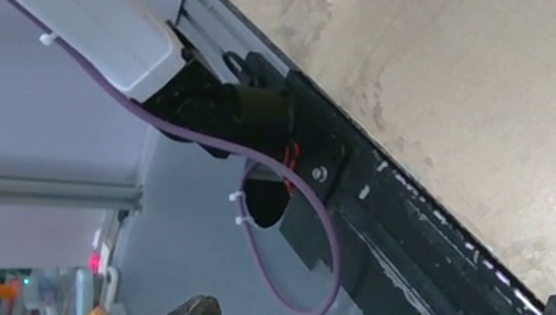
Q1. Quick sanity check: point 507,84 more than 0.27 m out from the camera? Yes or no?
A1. Yes.

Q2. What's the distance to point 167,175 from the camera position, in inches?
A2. 34.0 in.

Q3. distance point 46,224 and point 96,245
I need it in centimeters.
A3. 7.9 cm.

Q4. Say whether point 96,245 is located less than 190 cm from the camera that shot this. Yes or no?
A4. Yes.

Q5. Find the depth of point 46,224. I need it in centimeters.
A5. 98.6 cm.

